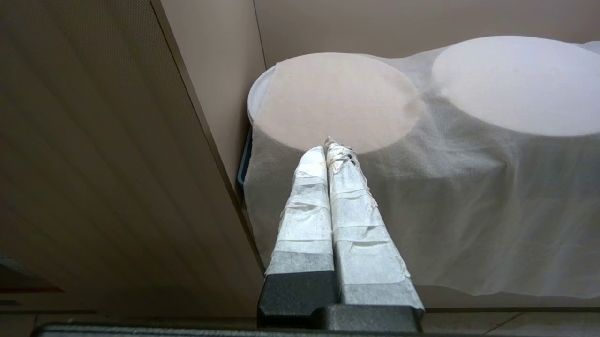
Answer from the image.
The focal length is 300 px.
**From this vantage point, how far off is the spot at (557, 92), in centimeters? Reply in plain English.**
It's 39.1 centimetres away.

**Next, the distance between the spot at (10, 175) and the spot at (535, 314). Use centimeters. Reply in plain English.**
About 93.8 centimetres.

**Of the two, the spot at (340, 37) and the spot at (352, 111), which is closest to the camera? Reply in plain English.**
The spot at (352, 111).

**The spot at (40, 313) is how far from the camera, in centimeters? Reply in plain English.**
The spot at (40, 313) sits about 74.5 centimetres away.

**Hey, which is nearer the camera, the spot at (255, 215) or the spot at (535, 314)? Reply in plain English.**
Going with the spot at (255, 215).

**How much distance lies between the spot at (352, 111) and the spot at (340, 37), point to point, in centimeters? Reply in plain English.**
Just about 28.7 centimetres.

